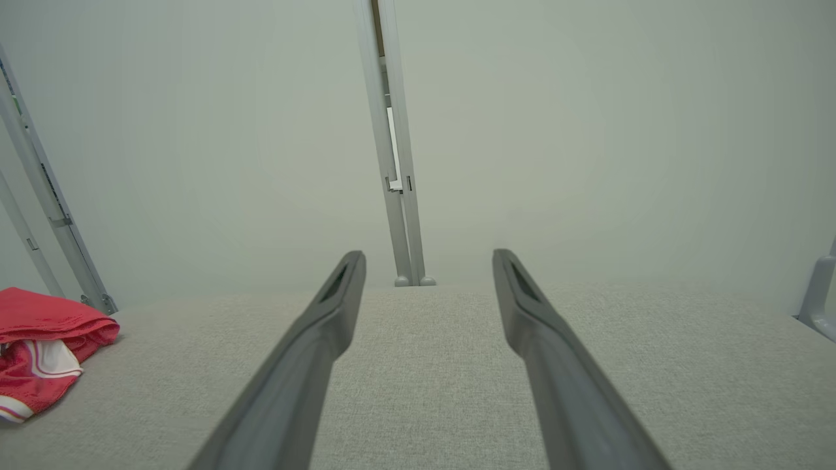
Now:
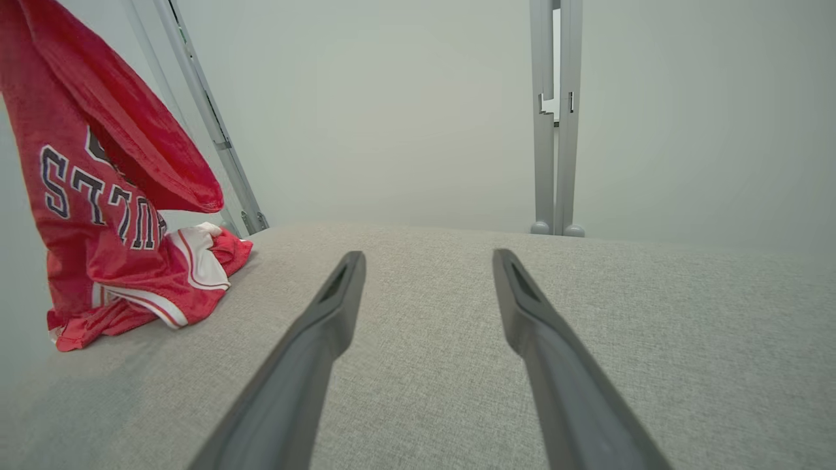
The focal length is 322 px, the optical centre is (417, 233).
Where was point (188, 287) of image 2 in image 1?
[31, 377]
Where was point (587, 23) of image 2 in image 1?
[413, 128]
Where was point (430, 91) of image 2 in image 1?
[297, 171]
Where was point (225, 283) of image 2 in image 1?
[76, 369]
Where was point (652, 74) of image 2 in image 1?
[460, 164]
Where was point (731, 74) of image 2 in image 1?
[507, 164]
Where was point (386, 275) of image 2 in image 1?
[254, 337]
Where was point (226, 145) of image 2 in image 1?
[65, 221]
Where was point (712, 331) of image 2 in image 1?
[482, 336]
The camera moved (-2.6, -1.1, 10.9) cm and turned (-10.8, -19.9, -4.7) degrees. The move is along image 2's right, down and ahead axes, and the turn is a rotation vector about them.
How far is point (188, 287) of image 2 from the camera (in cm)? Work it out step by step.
In image 1: (31, 377)
Lens distortion: too large to triangulate
Depth ≈ 38.4 cm
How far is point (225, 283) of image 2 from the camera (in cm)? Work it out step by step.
In image 1: (76, 369)
Lens distortion: too large to triangulate
Depth ≈ 42.5 cm
